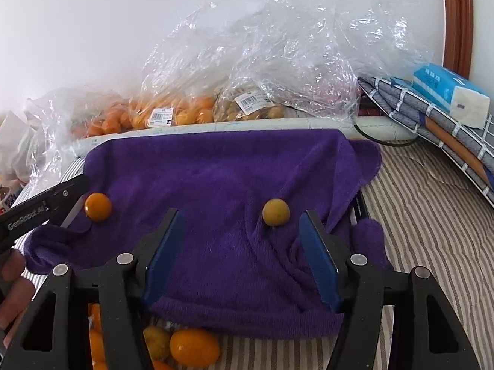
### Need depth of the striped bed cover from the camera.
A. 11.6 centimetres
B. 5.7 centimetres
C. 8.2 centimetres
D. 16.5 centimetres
D

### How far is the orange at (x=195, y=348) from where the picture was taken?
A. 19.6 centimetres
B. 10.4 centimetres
B

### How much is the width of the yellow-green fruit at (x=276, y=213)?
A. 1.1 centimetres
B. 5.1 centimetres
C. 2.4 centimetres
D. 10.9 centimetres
C

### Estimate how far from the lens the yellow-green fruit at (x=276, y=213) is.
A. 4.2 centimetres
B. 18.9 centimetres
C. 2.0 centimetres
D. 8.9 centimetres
B

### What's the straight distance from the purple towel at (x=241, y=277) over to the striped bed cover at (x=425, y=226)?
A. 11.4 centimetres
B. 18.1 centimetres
B

